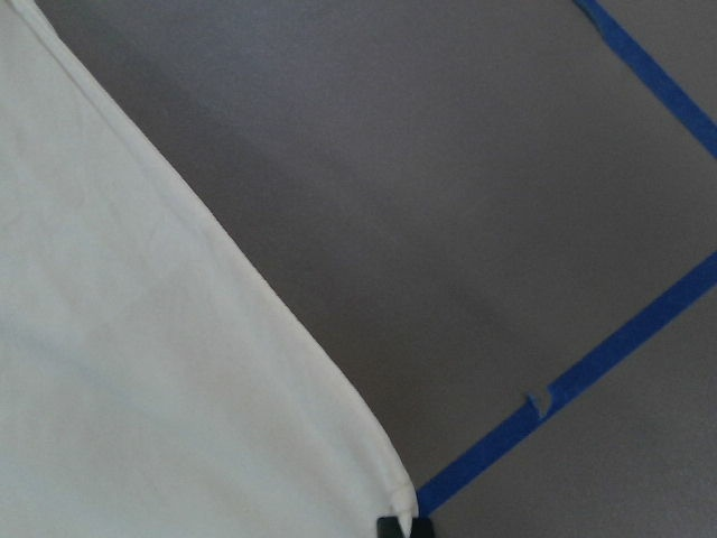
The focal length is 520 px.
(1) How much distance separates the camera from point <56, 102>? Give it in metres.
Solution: around 0.247 metres
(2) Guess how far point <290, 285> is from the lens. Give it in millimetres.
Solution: around 225 millimetres
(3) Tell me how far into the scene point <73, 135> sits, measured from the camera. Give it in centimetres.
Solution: around 24.3 centimetres
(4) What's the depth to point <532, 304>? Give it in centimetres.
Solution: around 21.4 centimetres
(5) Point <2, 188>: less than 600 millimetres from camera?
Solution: yes
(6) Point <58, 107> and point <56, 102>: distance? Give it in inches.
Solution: around 0.1 inches
